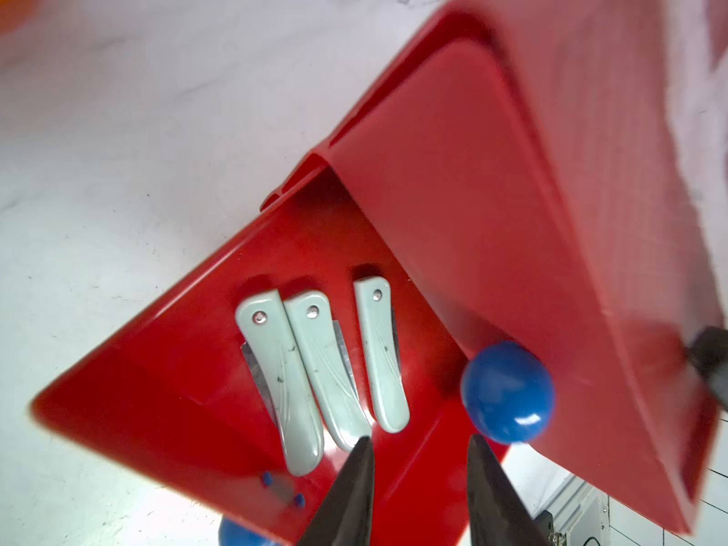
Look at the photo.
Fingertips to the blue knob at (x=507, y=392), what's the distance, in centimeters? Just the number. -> 3.5
